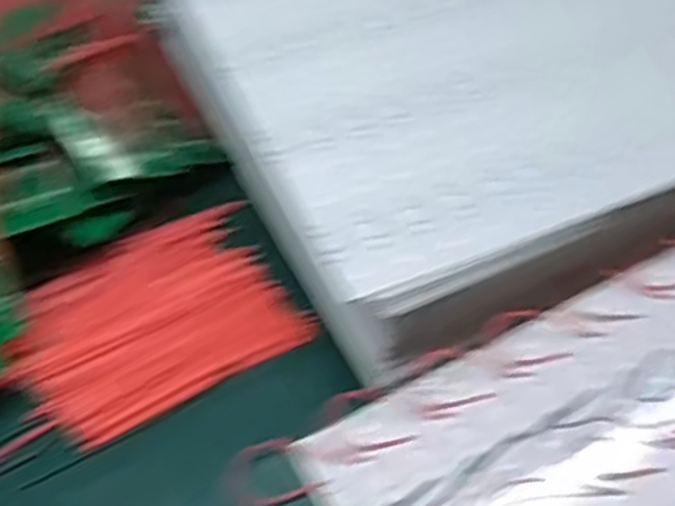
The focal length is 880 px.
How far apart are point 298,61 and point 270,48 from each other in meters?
0.019

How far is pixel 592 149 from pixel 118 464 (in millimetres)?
285

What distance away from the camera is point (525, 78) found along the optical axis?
19.27 inches

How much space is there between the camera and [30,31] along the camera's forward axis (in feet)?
1.699

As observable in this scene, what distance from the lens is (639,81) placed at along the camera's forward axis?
485 millimetres

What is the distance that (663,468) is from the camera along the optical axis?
39.8 centimetres

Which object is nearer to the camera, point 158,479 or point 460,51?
point 158,479

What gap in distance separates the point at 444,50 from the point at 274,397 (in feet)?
0.718

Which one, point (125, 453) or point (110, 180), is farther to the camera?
point (110, 180)

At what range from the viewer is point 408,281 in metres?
0.400

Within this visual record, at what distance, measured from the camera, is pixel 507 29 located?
51.3cm

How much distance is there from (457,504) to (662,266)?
0.584 feet

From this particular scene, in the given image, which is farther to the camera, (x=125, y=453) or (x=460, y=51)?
(x=460, y=51)

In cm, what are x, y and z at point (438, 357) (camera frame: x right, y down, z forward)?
(4.9, 5.1, 42.5)

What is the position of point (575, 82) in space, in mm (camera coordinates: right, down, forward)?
(133, -95, 486)

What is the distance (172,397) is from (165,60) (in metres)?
0.233

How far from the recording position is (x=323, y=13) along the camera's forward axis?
0.524m

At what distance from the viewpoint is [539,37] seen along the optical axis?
0.508 meters

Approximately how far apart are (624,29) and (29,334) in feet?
1.196

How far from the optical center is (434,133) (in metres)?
0.461

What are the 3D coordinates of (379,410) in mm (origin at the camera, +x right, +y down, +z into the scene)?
(20, 74, 416)
